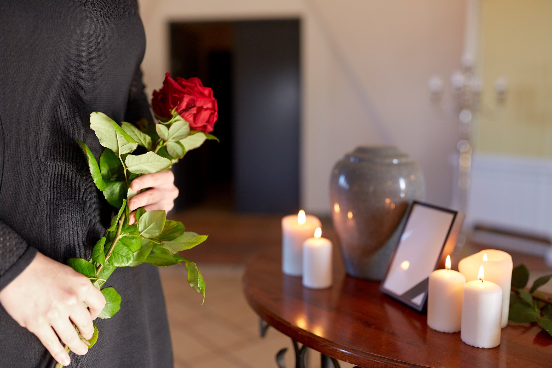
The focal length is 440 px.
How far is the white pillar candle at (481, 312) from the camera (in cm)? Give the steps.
Opposite edges: (482, 265), (477, 346)
Physical span ~ 12.0 cm
Apparent span = sqrt((482 - 477)**2 + (346 - 265)**2) = 81 px
Distance from the camera = focal length * physical span / apparent span = 440 * 12.0 / 81 = 65.2 cm
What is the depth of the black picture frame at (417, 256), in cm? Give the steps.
Opposite edges: (440, 207), (404, 303)
Physical span ~ 18.3 cm
Apparent span = sqrt((440 - 404)**2 + (303 - 207)**2) = 103 px
Distance from the camera = focal length * physical span / apparent span = 440 * 18.3 / 103 = 78.2 cm
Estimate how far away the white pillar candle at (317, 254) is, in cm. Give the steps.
Opposite edges: (317, 227), (317, 288)
Physical span ~ 12.8 cm
Apparent span = 288 - 227 = 61 px
Distance from the camera = focal length * physical span / apparent span = 440 * 12.8 / 61 = 92.3 cm
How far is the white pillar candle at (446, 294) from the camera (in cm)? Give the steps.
Opposite edges: (449, 255), (441, 331)
Physical span ~ 12.1 cm
Apparent span = sqrt((449 - 441)**2 + (331 - 255)**2) = 76 px
Distance from the camera = focal length * physical span / apparent span = 440 * 12.1 / 76 = 70.1 cm
